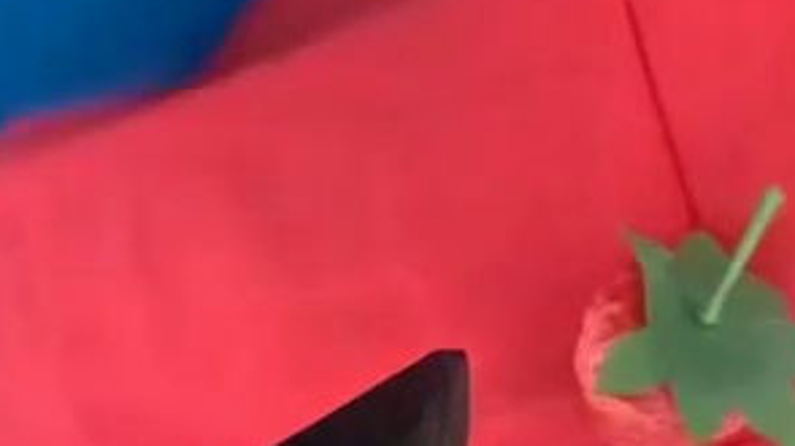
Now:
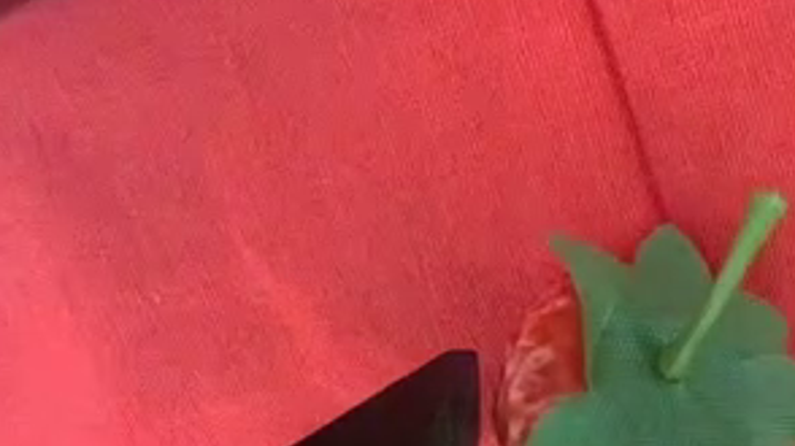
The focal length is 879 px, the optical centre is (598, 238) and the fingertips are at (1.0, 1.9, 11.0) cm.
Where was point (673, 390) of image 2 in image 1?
[707, 330]
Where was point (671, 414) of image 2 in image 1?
[705, 352]
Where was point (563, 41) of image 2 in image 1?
[627, 98]
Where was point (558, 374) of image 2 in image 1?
[624, 319]
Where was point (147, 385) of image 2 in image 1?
[300, 351]
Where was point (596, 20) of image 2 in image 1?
[651, 82]
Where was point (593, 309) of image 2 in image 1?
[651, 275]
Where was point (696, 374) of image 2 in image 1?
[722, 320]
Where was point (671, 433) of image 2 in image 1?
[706, 364]
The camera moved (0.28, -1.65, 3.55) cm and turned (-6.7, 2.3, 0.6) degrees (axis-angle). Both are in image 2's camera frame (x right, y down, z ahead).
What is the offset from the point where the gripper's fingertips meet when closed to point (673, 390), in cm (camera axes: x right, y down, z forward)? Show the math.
In image 1: (707, 330)
Lens distortion: small
Without the rotation = (707, 330) rotated by (6.7, -2.3, -0.6) degrees = (671, 226)
Shift in y = 226 - 390 = -164 px
Pixels from centre = 226 - 238 = -12 px
Depth = (focal length × move down - pixels from centre × move ahead) / shift = (879 × (-1.65) - (-12) × 3.55) / (-164) = (-1450.35 - (-42.6)) / (-164) = -1407.75 / (-164) = 8.6 cm
Right of the camera = (x - centre x) × depth / focal length = (673 - 598) × 8.6 / 879 = 0.7 cm
Down from the camera = (y - centre y) × depth / focal length = (390 - 238) × 8.6 / 879 = 1.5 cm
From the fingertips = (right, down, depth) - fingertips = (0.7, 1.5, 8.6) - (1.0, 1.9, 11.0) = (-0.3, -0.4, -2.4) cm
Between the fingers? maybe
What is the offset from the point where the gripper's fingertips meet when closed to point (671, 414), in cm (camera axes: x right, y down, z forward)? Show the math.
In image 1: (705, 352)
Lens distortion: small
Without the rotation = (705, 352) rotated by (6.7, -2.3, -0.6) degrees = (669, 247)
Shift in y = 247 - 414 = -167 px
Pixels from centre = 247 - 238 = 9 px
Depth = (focal length × move down - pixels from centre × move ahead) / shift = (879 × (-1.65) - 9 × 3.55) / (-167) = (-1450.35 - 31.95) / (-167) = -1482.3 / (-167) = 8.9 cm
Right of the camera = (x - centre x) × depth / focal length = (671 - 598) × 8.9 / 879 = 0.7 cm
Down from the camera = (y - centre y) × depth / focal length = (414 - 238) × 8.9 / 879 = 1.8 cm
From the fingertips = (right, down, depth) - fingertips = (0.7, 1.8, 8.9) - (1.0, 1.9, 11.0) = (-0.3, -0.1, -2.1) cm
Between the fingers? yes
